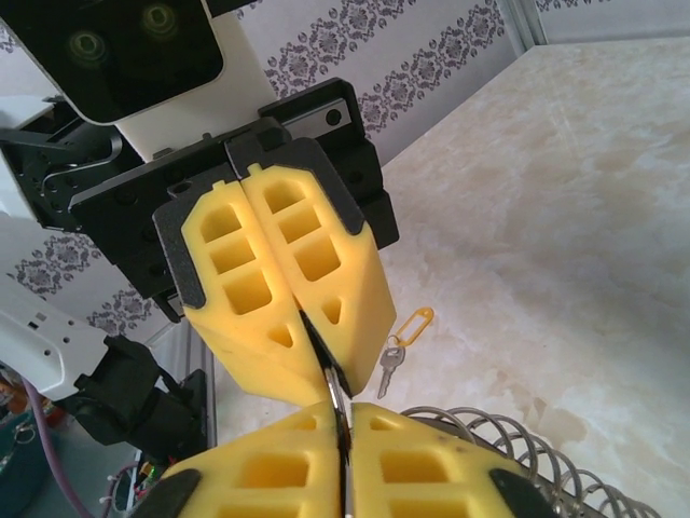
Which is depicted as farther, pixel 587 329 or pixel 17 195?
pixel 587 329

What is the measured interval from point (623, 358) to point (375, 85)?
0.579 metres

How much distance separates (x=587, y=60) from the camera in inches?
22.65

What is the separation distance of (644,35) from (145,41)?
67.8 cm

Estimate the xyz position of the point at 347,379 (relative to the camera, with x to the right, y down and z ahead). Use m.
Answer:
(0.001, 0.026, 0.095)

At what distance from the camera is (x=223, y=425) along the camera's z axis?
1.555 ft

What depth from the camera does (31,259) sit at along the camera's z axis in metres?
0.660

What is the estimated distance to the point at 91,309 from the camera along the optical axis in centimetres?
71.6

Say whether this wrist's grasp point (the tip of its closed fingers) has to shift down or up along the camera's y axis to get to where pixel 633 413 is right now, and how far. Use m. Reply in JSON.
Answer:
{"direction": "down", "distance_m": 0.055}

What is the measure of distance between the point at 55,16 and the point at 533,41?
818mm

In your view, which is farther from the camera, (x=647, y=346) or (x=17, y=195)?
(x=647, y=346)

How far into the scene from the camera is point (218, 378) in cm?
55.0

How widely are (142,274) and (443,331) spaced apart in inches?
11.52

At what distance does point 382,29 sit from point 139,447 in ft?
2.221

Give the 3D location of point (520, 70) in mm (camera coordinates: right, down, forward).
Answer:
(281, -310, 676)

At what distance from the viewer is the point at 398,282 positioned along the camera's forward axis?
47.6 cm

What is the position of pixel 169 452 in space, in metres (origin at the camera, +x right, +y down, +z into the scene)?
(-0.191, 0.206, 0.458)

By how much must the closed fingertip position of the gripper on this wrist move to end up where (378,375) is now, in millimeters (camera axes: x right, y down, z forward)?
(31, 68, 300)

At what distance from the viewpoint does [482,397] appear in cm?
31.8

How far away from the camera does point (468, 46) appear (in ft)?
2.399

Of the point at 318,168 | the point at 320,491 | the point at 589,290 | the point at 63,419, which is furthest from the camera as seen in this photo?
the point at 63,419

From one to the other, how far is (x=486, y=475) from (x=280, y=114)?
13.1 cm

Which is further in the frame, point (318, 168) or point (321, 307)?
point (318, 168)

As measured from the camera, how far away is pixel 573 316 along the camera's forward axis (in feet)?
1.057

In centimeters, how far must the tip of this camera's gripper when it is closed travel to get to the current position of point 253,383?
2.8

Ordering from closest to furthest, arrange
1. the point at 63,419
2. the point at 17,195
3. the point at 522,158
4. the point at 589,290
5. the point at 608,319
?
1. the point at 17,195
2. the point at 608,319
3. the point at 589,290
4. the point at 522,158
5. the point at 63,419

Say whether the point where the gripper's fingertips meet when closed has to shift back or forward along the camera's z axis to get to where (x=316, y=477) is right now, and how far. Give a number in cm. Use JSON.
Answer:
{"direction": "back", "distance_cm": 3.1}
